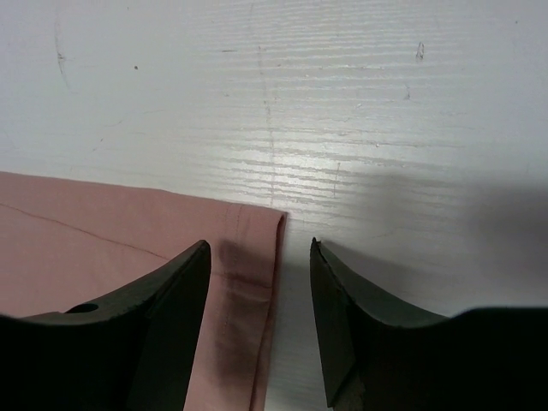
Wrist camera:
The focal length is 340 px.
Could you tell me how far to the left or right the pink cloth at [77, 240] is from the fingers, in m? Maybe 0.107 m left.
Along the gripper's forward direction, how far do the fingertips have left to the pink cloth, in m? About 0.025 m, forward only.
